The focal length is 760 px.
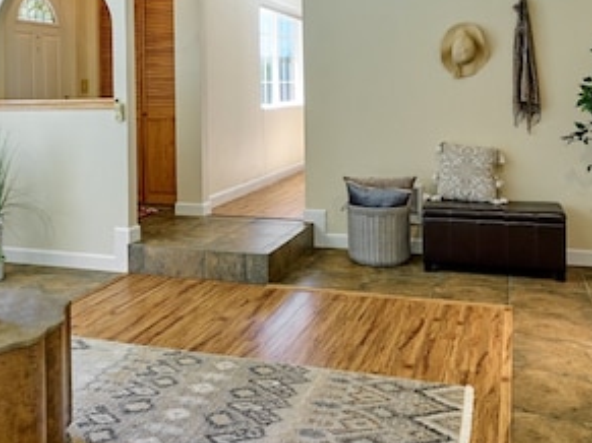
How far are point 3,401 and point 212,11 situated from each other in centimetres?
519

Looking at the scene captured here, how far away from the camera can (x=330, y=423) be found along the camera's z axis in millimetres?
2977

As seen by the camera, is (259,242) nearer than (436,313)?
No

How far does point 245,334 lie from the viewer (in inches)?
161

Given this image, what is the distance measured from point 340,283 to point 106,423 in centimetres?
257

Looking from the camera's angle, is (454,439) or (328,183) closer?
(454,439)

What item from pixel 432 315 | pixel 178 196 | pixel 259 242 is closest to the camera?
pixel 432 315

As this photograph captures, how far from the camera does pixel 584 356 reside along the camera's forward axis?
12.8 ft

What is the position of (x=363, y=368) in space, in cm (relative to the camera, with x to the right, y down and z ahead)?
(29, 66, 360)

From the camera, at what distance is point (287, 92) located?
992cm

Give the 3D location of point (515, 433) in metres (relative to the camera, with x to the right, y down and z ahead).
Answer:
(0.78, 0.77, 2.98)

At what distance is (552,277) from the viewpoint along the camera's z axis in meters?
5.41

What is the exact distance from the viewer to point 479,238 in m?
5.47

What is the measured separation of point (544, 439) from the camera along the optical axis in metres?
2.94

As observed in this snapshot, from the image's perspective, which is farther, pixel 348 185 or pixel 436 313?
pixel 348 185

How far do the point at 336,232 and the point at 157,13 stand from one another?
8.85 ft

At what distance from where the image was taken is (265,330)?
4167 mm

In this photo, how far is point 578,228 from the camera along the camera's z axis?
5.78 meters

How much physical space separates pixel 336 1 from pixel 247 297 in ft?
8.43

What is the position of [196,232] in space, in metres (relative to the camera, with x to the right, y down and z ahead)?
(-0.78, 0.08, 5.88)

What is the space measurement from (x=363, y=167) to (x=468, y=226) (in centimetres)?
103

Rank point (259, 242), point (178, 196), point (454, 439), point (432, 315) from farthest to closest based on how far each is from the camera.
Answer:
point (178, 196) > point (259, 242) > point (432, 315) > point (454, 439)

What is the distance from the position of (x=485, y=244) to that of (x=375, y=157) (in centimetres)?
113
